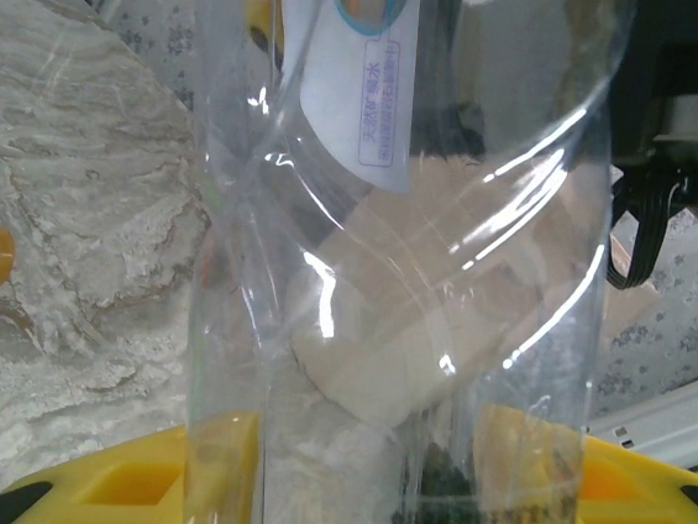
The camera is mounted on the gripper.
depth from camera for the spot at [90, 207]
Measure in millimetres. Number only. 433
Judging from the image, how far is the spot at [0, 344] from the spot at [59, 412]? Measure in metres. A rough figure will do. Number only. 0.06
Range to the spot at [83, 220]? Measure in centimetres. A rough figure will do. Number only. 42
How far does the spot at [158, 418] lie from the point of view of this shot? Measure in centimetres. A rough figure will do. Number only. 36
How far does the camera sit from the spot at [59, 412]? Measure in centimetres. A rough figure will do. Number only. 31
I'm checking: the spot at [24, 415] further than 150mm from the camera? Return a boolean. true
